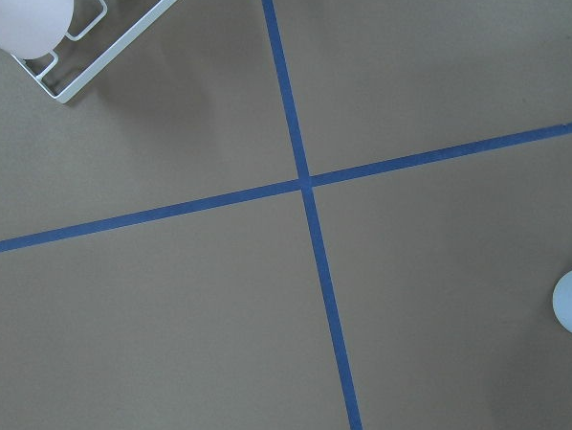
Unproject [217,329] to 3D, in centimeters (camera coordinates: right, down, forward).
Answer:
(-6.0, 10.0, 38.9)

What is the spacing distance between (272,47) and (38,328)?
1.076 ft

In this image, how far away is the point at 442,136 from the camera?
39.2 cm

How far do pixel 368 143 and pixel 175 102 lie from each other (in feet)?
0.587

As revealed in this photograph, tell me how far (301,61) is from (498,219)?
224 mm

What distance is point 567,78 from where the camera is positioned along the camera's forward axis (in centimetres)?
39.0

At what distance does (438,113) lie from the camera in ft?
1.293

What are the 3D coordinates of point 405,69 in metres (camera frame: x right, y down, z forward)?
(0.107, -0.130, 0.399)

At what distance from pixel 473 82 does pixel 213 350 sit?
32.9cm

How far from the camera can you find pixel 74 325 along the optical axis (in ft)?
1.302

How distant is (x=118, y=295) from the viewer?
397mm

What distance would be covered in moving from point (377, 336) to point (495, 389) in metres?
0.108

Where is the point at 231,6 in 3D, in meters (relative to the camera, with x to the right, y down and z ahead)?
(-0.051, -0.193, 0.414)

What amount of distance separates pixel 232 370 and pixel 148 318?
87 mm

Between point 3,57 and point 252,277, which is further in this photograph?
point 3,57

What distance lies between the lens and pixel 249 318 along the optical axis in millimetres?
388

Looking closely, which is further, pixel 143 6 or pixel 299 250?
pixel 143 6

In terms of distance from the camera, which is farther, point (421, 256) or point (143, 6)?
point (143, 6)

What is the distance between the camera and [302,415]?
379mm

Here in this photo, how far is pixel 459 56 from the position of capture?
397mm

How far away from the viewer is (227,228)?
0.397 metres
